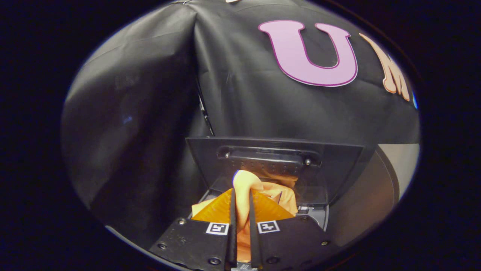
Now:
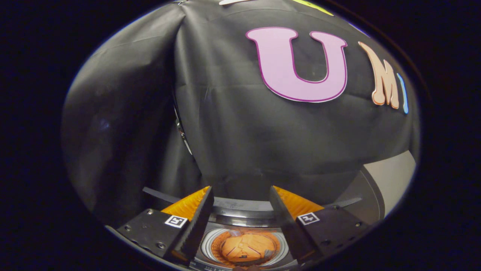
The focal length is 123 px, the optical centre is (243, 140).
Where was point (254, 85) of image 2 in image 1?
[272, 71]
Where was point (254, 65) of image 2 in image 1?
[270, 54]
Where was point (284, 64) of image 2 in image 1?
[296, 53]
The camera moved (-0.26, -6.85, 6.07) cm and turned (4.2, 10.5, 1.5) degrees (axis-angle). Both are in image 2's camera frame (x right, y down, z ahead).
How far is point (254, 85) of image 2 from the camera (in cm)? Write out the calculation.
In image 1: (272, 71)
Lens distortion: too large to triangulate
Depth by eye ≈ 29.1 cm
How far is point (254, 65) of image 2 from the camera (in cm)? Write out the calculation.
In image 1: (270, 54)
Lens distortion: too large to triangulate
Depth by eye ≈ 26.2 cm
